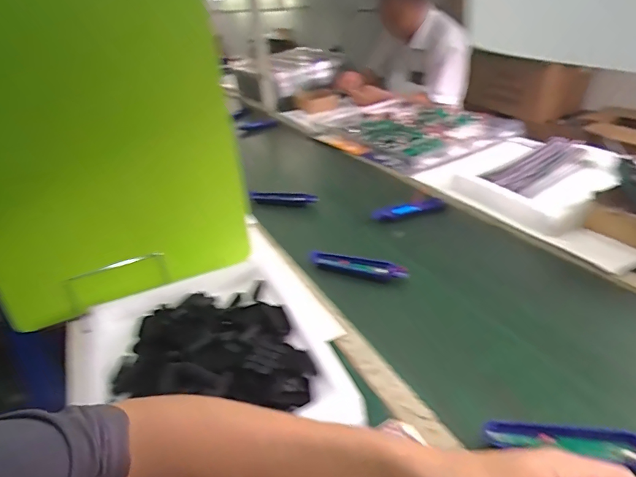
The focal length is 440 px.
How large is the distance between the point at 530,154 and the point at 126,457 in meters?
1.09

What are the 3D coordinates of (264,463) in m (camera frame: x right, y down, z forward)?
(-0.037, 0.154, 0.304)

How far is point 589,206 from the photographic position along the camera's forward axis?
80.0 cm

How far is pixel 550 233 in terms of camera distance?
0.83 m

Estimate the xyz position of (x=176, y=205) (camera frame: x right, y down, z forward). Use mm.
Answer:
(-227, -53, 710)

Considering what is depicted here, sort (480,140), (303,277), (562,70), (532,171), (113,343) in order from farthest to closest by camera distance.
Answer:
(562,70) > (480,140) > (532,171) > (303,277) > (113,343)

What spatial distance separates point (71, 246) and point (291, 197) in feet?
1.69

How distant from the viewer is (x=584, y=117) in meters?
2.36

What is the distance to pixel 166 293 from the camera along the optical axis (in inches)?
28.77

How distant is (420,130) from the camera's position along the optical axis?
137.1 cm

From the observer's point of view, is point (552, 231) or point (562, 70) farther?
point (562, 70)

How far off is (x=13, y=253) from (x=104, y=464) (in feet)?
1.61

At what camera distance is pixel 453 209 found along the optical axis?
0.94m

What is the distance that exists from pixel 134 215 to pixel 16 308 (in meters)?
0.24

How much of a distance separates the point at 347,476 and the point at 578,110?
2670 mm

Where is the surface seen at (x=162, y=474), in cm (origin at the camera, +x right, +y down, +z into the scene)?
(-11.1, 16.8, 31.6)

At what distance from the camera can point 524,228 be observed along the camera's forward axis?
85.4 cm

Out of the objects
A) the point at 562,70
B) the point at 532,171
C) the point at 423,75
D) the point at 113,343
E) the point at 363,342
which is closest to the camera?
the point at 363,342

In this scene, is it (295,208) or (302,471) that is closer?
(302,471)

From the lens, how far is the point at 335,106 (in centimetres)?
188.9

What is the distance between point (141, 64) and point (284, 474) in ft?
1.17

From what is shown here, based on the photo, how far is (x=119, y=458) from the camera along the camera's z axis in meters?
0.31

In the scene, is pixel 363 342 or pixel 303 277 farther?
pixel 303 277
